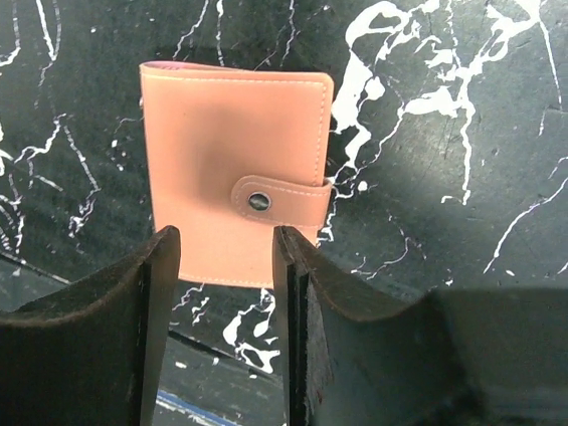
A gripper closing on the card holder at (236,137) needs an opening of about 7.5 cm.
